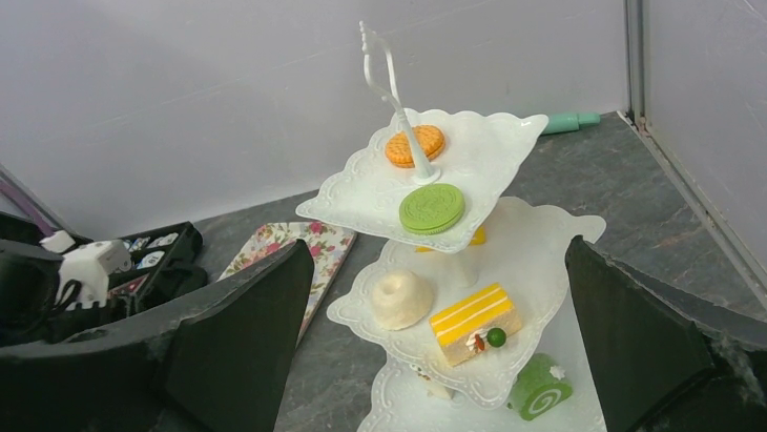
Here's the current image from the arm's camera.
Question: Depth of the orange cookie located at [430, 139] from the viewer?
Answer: Roughly 36.4 centimetres.

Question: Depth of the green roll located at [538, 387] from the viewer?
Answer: Roughly 42.8 centimetres.

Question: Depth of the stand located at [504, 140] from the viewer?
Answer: Roughly 34.2 centimetres.

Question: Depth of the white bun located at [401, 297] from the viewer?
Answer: Roughly 38.6 centimetres.

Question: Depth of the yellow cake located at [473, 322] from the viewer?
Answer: Roughly 34.5 centimetres.

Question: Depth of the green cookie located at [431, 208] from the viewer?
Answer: Roughly 30.1 centimetres.

